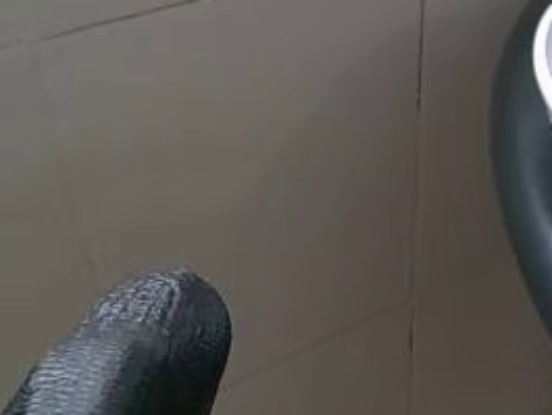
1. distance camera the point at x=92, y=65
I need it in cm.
34.2 centimetres
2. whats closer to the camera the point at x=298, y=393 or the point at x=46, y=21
the point at x=46, y=21
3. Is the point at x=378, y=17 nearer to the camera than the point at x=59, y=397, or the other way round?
the point at x=59, y=397
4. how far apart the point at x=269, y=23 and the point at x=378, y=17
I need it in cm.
5.8 centimetres
